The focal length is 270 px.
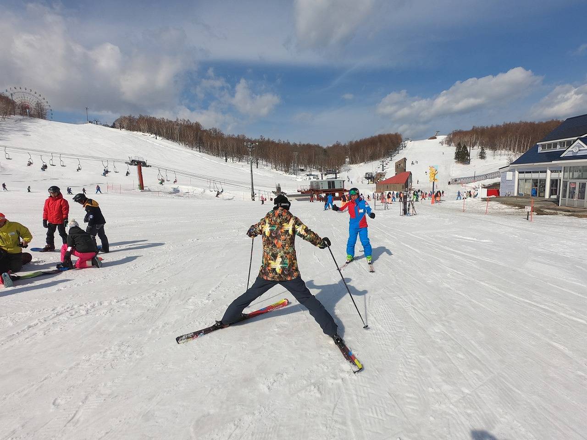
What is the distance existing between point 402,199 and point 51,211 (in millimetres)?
16919

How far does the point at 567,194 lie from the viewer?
59.6ft

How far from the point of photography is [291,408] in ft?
7.06

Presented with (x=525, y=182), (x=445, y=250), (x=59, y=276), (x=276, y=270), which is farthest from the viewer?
(x=525, y=182)

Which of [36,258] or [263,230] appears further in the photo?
[36,258]

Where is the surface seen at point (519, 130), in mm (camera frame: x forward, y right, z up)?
(79500, 67240, 26555)

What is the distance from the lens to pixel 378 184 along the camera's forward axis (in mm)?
45156

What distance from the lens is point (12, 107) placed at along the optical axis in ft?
237

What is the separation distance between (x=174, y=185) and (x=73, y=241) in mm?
30385

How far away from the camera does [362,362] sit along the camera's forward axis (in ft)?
8.84

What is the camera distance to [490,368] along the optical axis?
8.51ft

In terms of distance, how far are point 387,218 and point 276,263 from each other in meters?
12.7

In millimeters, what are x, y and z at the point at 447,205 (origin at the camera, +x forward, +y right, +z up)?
(23297, 13463, 1300)

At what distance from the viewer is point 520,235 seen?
8.93 meters

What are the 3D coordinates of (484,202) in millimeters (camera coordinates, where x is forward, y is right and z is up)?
(22594, 16122, 1494)

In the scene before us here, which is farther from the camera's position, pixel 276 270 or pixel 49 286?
pixel 49 286

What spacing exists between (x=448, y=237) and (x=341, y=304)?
260 inches

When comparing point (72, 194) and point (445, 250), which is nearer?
point (445, 250)

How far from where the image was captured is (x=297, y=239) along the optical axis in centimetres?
821

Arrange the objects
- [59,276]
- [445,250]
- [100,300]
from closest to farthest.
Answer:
[100,300] → [59,276] → [445,250]

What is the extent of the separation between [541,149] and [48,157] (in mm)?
63551

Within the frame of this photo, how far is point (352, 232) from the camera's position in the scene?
603 cm

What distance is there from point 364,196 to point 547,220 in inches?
953
